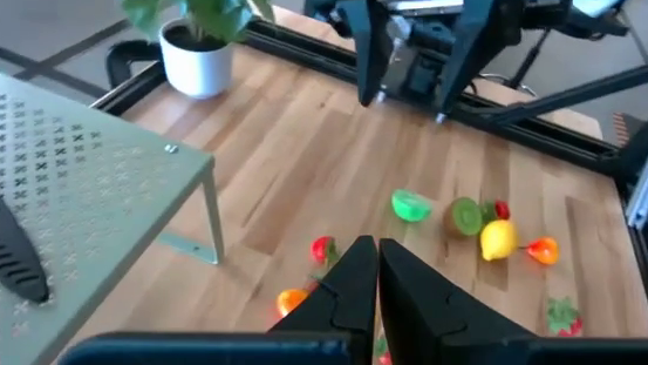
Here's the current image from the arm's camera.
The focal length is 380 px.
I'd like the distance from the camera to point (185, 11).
Point (185, 11) has a depth from the camera of 41.5 cm.
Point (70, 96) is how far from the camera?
From the viewpoint of this photo, point (70, 96) is 185.9 cm away.
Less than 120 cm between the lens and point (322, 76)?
Yes.
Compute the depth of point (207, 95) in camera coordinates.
Looking through the camera, point (207, 95) is about 56.4 cm away.
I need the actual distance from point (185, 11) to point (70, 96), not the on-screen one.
Taking depth into account, point (185, 11) and point (70, 96) are 180.3 cm apart.
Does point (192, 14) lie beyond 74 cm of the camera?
No.
